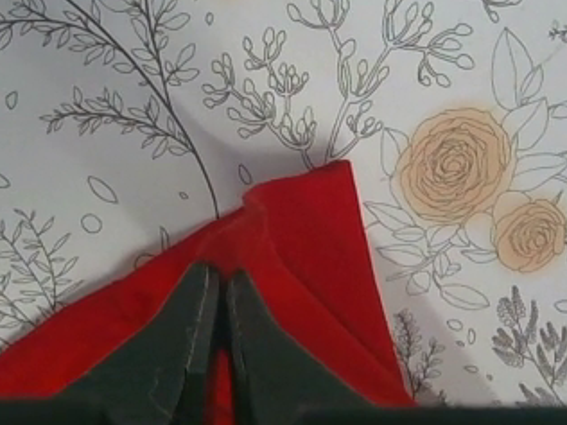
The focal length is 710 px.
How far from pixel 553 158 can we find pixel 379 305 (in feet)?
0.244

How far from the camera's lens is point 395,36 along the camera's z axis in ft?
0.683

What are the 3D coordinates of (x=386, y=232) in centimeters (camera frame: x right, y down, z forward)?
(3.3, 0.6, 23.3)

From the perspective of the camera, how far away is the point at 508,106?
8.88 inches

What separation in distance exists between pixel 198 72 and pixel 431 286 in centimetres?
10.9

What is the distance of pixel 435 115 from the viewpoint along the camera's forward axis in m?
0.221

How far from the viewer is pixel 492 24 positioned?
21.4 centimetres

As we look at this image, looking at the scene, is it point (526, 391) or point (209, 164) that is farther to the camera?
point (526, 391)

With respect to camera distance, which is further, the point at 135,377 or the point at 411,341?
the point at 411,341

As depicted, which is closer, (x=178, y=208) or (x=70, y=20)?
(x=70, y=20)

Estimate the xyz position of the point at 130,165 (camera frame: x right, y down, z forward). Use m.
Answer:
(-0.045, -0.014, 0.204)

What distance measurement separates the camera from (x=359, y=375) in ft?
0.787

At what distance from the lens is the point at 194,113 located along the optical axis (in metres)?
0.203

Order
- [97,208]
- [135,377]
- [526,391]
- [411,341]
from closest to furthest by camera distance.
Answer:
[135,377] → [97,208] → [411,341] → [526,391]

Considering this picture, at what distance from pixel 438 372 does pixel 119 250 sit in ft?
0.409

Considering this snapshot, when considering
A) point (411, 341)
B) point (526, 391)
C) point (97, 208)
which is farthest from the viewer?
point (526, 391)

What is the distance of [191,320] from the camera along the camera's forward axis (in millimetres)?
108

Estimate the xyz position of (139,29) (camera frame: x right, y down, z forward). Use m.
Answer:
(-0.040, -0.050, 0.190)

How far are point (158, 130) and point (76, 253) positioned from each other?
0.046m

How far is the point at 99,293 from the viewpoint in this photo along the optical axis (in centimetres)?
21.6

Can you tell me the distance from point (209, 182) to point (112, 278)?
0.043 meters

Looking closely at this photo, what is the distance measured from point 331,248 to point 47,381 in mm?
100

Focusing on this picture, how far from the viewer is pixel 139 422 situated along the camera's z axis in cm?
7.0
